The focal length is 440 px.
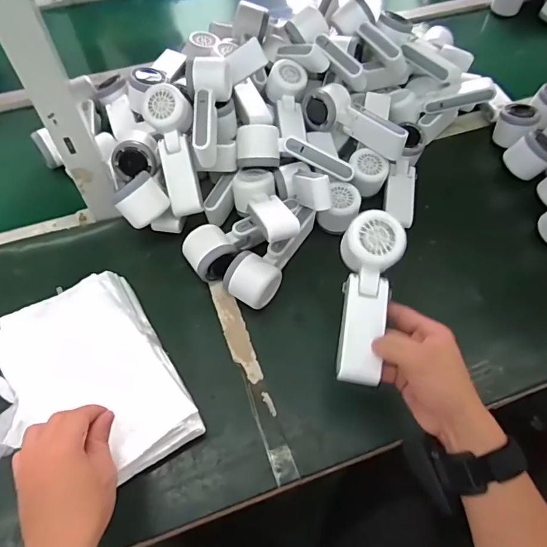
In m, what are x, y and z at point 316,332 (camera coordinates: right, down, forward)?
(0.053, 0.074, 0.551)

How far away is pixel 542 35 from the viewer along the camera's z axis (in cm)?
94.1

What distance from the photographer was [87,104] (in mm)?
731

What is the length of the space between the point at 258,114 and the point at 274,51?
139 millimetres

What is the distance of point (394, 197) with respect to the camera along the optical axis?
63.2cm

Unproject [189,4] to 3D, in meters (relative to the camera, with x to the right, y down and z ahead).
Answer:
(-0.212, -0.682, 1.123)

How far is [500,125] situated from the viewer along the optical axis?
0.70 metres

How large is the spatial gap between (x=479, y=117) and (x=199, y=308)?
1.857ft

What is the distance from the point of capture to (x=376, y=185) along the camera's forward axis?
25.01 inches

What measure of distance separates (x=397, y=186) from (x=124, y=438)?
477 millimetres

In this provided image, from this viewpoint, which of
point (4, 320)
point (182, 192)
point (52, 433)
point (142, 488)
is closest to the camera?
point (52, 433)

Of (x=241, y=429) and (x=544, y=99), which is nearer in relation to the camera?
(x=241, y=429)

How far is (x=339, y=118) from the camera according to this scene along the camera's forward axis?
0.64 m

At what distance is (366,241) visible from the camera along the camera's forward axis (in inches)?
17.16

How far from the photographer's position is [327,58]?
65.2 centimetres

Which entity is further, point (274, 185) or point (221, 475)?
point (274, 185)

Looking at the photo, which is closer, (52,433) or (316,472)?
(52,433)

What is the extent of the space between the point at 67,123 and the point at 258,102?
0.28m

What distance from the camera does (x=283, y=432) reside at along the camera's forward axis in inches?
18.96

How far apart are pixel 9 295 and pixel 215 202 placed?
29.1cm

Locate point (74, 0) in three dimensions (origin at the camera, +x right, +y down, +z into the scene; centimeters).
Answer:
(-44.9, -61.6, 100.0)

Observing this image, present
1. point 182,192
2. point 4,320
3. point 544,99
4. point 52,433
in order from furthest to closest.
1. point 544,99
2. point 182,192
3. point 4,320
4. point 52,433

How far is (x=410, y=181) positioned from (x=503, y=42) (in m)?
0.60
